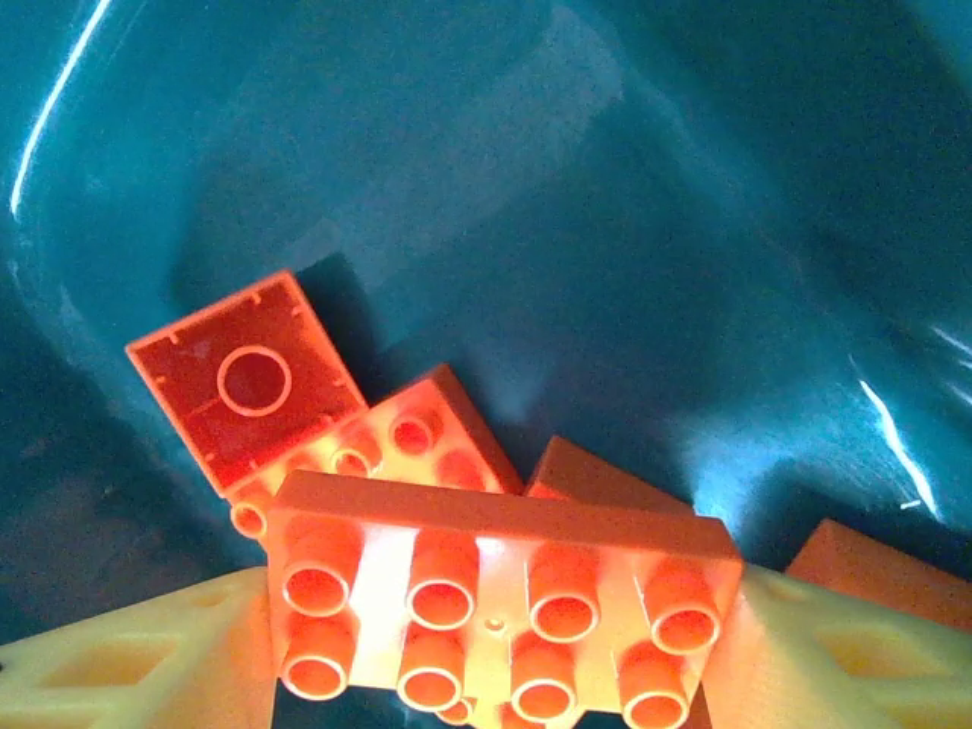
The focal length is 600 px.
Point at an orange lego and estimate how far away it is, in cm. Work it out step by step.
Location: (248, 378)
Opposite edges: (172, 423), (322, 331)
Apparent size = √((322 - 172)² + (423 - 331)²) = 176 px
True size ≈ 3.3 cm
Depth = focal length · true size / apparent size = 600 · 3.3 / 176 = 11.2 cm
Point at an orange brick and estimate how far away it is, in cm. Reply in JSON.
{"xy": [842, 561], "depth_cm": 10.2}
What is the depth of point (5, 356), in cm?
13.3
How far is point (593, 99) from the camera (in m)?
0.10
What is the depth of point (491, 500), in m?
0.08
